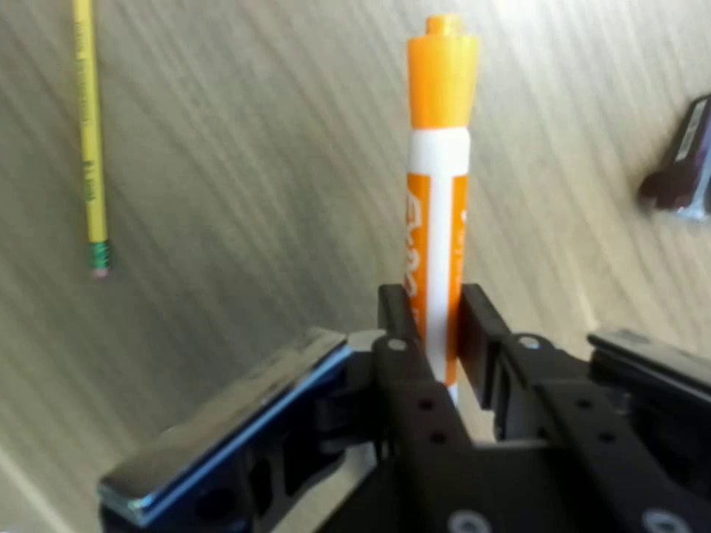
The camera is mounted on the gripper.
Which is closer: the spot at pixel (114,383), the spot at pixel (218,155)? spot at pixel (218,155)
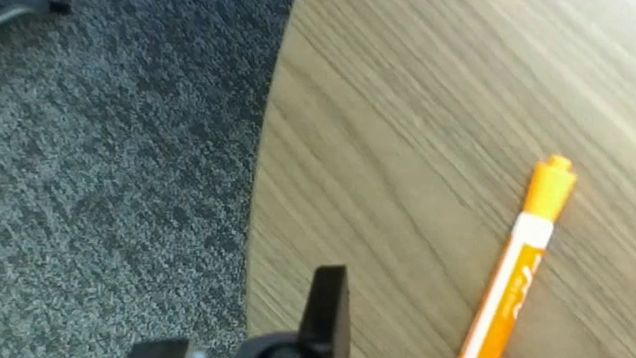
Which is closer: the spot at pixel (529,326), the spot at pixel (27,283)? spot at pixel (529,326)
